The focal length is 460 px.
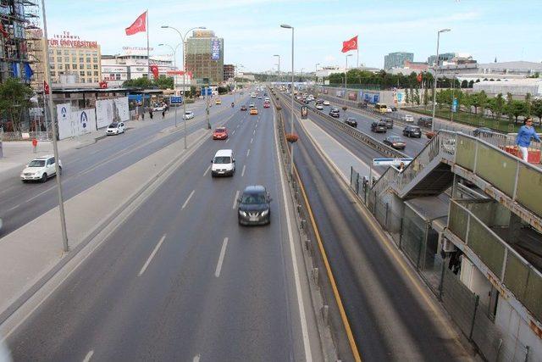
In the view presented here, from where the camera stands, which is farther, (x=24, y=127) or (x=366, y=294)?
(x=24, y=127)

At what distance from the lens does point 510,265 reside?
35.3ft

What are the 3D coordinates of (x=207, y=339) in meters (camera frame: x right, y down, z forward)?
(-1.61, 4.04, 11.69)

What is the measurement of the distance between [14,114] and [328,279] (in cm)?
5527

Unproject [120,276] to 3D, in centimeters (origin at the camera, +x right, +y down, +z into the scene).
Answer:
(-512, 326, 1559)

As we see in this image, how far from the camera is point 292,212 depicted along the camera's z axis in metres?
23.5

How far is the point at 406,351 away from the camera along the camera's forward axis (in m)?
11.4

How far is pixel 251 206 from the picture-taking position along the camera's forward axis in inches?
836

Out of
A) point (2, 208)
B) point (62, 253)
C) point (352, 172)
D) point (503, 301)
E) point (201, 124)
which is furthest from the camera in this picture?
point (201, 124)

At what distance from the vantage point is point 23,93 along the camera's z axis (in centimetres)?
5450

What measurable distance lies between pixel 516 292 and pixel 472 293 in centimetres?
139

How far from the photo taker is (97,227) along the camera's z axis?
2048 cm

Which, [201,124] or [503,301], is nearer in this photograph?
[503,301]

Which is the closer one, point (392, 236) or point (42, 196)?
point (392, 236)

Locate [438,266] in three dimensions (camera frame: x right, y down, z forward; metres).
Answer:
(6.11, 3.12, 16.70)

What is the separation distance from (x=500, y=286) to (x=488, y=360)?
177 centimetres

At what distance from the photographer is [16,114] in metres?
57.9

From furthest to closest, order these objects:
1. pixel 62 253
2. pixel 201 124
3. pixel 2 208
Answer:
pixel 201 124 > pixel 2 208 > pixel 62 253

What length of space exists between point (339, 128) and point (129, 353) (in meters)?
60.9

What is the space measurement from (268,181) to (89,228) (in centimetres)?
1347

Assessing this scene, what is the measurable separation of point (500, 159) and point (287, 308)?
7.15 m

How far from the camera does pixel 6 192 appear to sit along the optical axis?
28781mm

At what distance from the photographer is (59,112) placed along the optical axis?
52.9m
